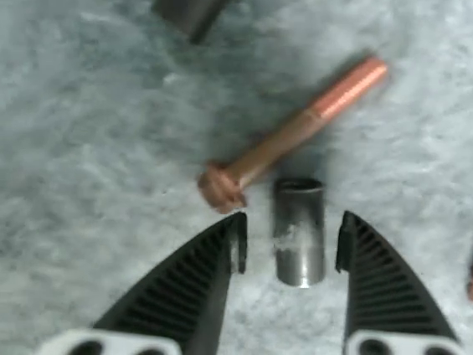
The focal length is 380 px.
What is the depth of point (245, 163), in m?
0.124
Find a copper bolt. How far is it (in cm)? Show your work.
Location: (292, 134)
Endpoints: (207, 201), (361, 61)
Apparent size = √((361 - 207)² + (201 - 61)²) = 208 px
True size ≈ 7.0 cm
Depth = focal length · true size / apparent size = 380 · 7.0 / 208 = 12.8 cm
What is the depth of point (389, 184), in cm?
13.5
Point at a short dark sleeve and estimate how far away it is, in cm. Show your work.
Location: (300, 241)
Endpoints: (298, 177), (299, 287)
Apparent size = √((299 - 298)² + (287 - 177)²) = 110 px
True size ≈ 3.7 cm
Depth = focal length · true size / apparent size = 380 · 3.7 / 110 = 12.8 cm
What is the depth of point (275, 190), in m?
0.135
